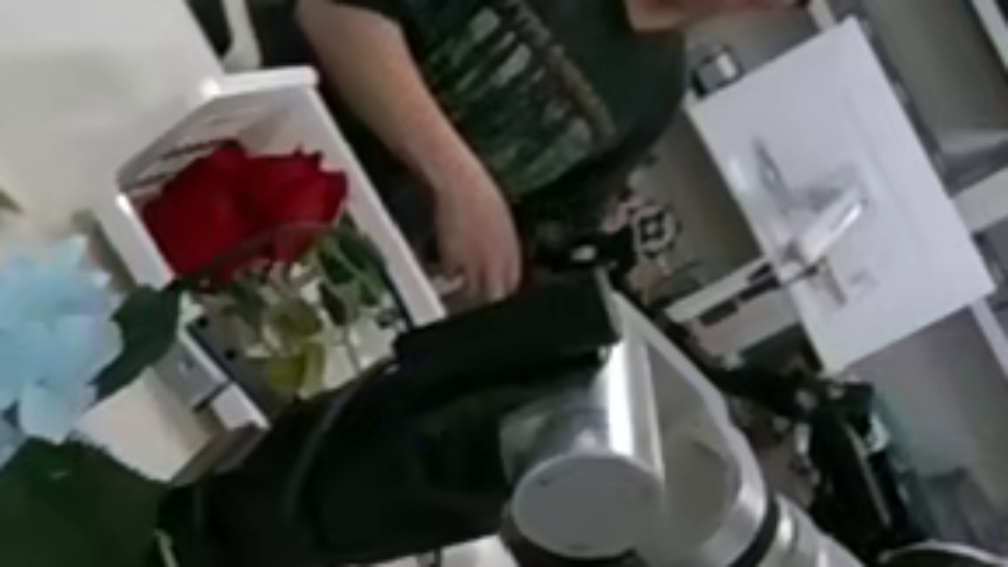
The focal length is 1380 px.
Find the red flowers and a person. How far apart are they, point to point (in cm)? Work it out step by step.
Red flowers: pixel (253, 204), depth ≈ 94.4 cm
Person: pixel (551, 22), depth ≈ 150.0 cm
Gap in the image plane ≈ 41.2 cm
Depth gap = 150.0 - 94.4 = 55.6 cm
Distance = √(gap in the image plane² + depth gap²) = √(41.2² + 55.6²) = 69.2 cm
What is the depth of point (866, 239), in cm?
307.6
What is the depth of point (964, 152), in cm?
538.6
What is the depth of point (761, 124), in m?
3.135
